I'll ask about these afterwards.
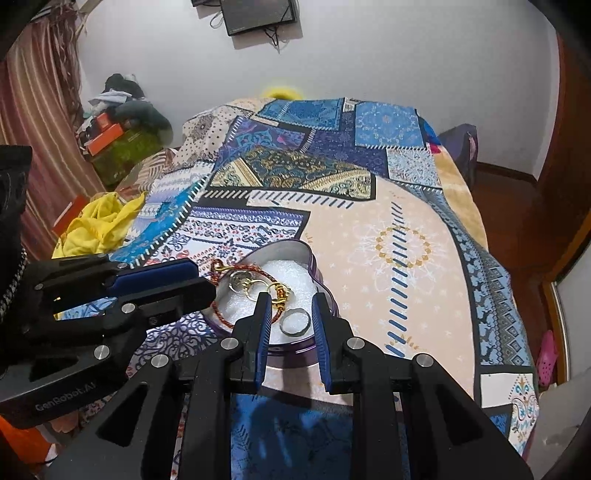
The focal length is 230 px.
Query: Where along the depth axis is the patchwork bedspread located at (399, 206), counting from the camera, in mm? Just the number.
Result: 241
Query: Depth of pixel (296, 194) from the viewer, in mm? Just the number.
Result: 281
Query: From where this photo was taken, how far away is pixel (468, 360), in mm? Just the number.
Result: 104
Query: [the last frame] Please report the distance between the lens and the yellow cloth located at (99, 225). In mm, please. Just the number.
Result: 497
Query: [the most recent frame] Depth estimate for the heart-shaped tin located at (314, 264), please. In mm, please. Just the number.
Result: 172
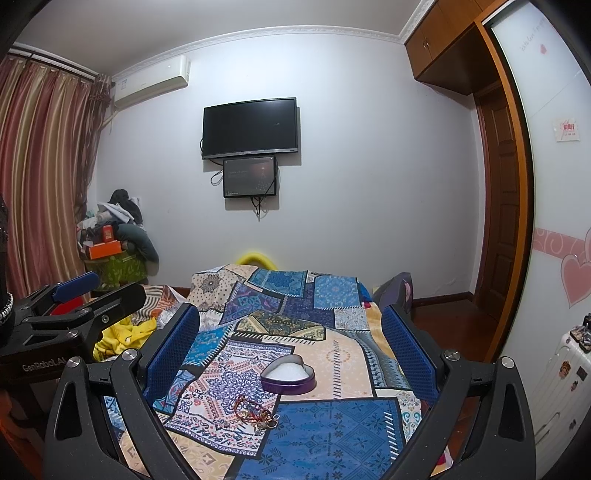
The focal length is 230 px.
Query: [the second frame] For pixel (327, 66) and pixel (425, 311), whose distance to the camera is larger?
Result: pixel (425, 311)
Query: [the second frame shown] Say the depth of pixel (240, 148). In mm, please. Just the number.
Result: 1541
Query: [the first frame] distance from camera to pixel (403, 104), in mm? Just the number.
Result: 1049
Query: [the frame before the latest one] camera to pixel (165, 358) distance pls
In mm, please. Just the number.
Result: 64
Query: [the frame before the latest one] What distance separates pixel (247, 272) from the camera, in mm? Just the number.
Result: 185
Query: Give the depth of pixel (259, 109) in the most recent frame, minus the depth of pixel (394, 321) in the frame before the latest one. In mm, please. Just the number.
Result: 1333
